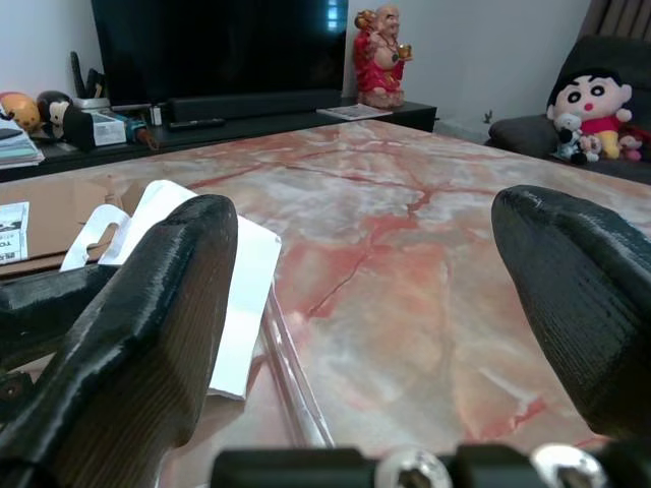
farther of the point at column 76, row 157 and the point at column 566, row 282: The point at column 76, row 157.
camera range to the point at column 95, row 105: 127.9 cm.
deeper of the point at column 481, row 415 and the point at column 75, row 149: The point at column 75, row 149.
